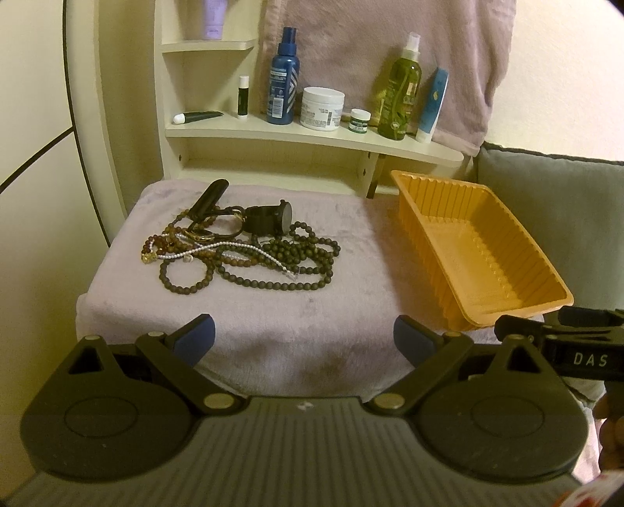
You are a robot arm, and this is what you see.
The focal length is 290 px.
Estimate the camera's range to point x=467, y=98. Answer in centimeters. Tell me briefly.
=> Looking through the camera, point x=467, y=98 is about 40.4 centimeters away.
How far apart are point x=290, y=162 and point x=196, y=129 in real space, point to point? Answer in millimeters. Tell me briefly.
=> A string stretched from point x=290, y=162 to point x=196, y=129 would measure 188 millimeters.
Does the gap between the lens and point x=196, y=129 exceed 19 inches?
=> no
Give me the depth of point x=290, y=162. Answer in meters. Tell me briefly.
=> The range from the camera to point x=290, y=162 is 0.509 meters.
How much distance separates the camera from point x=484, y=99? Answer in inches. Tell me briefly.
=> Seen from the camera, point x=484, y=99 lies at a depth of 16.1 inches.
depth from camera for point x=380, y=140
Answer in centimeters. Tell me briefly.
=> In camera coordinates, point x=380, y=140 has a depth of 41.5 centimeters.
